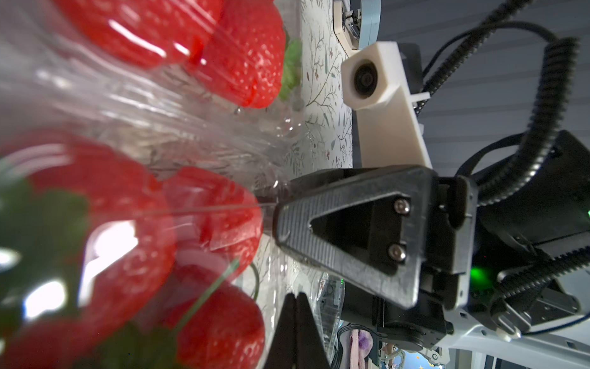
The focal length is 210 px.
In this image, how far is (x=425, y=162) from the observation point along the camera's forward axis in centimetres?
11.6

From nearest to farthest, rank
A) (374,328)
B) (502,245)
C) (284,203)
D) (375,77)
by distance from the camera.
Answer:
(284,203) < (375,77) < (502,245) < (374,328)

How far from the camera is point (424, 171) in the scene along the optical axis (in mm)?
95

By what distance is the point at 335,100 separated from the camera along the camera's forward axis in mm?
344

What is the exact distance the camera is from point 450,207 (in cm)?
10.3

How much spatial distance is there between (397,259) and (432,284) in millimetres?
28

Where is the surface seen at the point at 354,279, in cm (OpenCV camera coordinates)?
(2.4, 3.5, 8.4)

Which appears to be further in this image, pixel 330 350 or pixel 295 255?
pixel 330 350

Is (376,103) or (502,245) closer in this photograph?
(376,103)

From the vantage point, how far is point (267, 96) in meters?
0.096

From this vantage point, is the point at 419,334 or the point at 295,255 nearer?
the point at 295,255

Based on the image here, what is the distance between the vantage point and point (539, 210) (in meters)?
0.120

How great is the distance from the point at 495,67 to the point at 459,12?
0.428 ft

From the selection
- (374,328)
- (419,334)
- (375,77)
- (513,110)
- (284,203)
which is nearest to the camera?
(284,203)

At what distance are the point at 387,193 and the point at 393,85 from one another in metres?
0.062

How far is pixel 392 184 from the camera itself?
0.298 ft

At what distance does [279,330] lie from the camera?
7.2 centimetres

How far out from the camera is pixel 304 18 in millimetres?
210

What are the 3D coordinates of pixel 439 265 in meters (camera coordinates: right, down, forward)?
(0.068, 0.035, 0.100)

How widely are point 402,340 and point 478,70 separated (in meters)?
0.510

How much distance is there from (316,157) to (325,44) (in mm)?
143

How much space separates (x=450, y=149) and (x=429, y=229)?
50.8cm

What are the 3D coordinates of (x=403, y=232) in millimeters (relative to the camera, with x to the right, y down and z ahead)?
(48, 20, 94)
